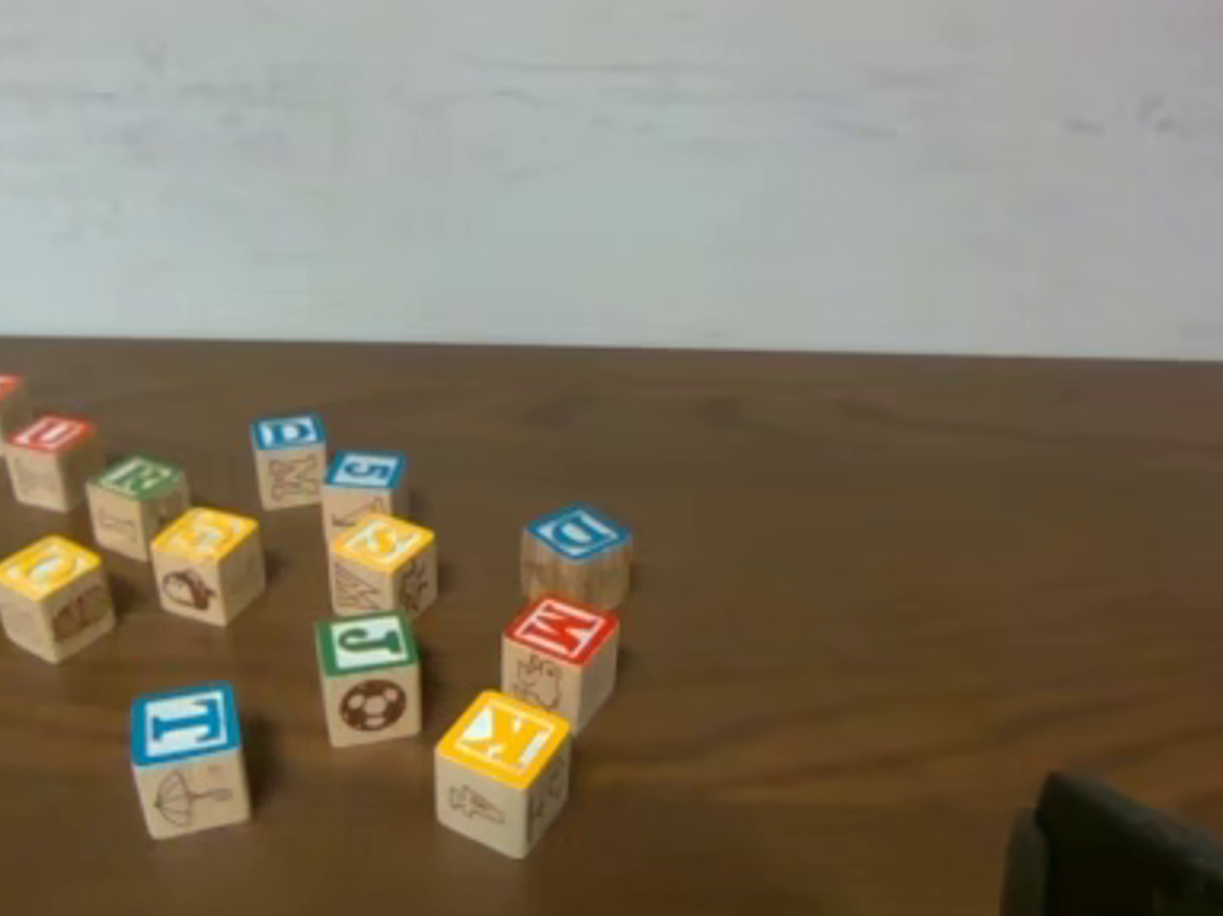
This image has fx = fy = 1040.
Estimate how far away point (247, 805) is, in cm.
30.6
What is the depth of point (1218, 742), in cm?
33.5
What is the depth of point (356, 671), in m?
0.323
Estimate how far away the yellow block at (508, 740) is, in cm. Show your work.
Actual span ≈ 2.9 cm
Endpoints: (461, 719), (551, 759)
Span in the image = √((551 − 461)² + (759 − 719)²) = 98 px
Distance = focal length × actual span / span in the image = 1040 × 2.9 / 98 = 30.8 cm
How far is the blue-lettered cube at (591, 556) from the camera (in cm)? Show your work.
Actual span ≈ 4.0 cm
Endpoints: (522, 556), (630, 556)
Span in the image = 630 − 522 = 108 px
Distance = focal length × actual span / span in the image = 1040 × 4.0 / 108 = 38.5 cm
